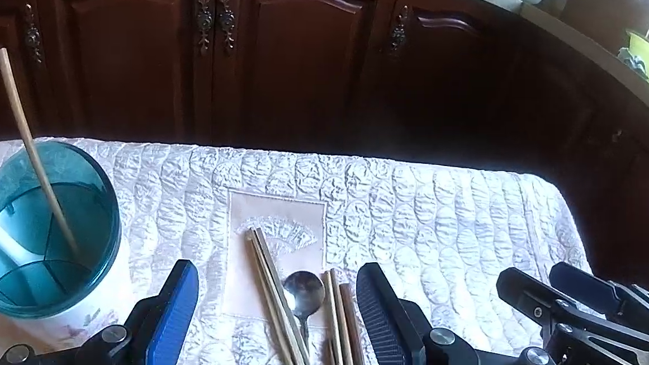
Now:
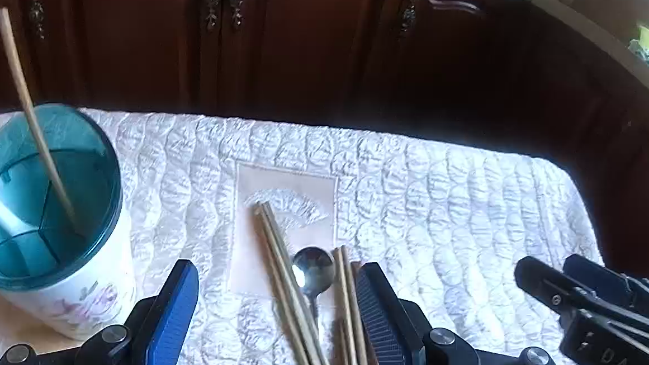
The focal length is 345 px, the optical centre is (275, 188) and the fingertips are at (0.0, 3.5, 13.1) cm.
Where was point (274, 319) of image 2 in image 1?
[266, 340]
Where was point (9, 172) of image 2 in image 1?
[13, 204]
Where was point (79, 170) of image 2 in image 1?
[79, 203]
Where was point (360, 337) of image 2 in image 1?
[348, 355]
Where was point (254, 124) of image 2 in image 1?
[245, 153]
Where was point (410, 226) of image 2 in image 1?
[397, 247]
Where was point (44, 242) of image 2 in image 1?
[49, 272]
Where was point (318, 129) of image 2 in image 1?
[307, 157]
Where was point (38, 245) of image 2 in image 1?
[44, 275]
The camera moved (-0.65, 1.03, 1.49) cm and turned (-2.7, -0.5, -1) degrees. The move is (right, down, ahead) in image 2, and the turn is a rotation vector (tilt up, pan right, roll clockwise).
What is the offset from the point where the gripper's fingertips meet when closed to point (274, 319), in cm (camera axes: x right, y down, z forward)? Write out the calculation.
Match in image 1: (266, 340)
Lens distortion: small
With the camera's turn undone = (266, 340) rotated by (2.7, 0.5, 1) degrees = (267, 321)
Disparity in x = 267 − 274 = -7 px, too small to triangulate
Estimated depth ≈ 26.1 cm
Right of the camera ≈ -0.1 cm
Down from the camera ≈ 10.5 cm
From the fingertips = (right, down, depth) − fingertips = (-0.1, 10.5, 26.1) − (0.0, 3.5, 13.1) = (-0.1, 7.0, 13.0) cm
Would the fingertips close on that exact spot? no
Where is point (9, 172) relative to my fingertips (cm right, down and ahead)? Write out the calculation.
Match in image 1: (13, 204)
Lens distortion: too large to triangulate
Estimated depth ≈ 19.5 cm
Right of the camera ≈ -19.2 cm
Down from the camera ≈ -1.2 cm
From the fingertips = (right, down, depth) − fingertips = (-19.2, -1.2, 19.5) − (0.0, 3.5, 13.1) = (-19.2, -4.7, 6.4) cm
Would the fingertips close on that exact spot? no
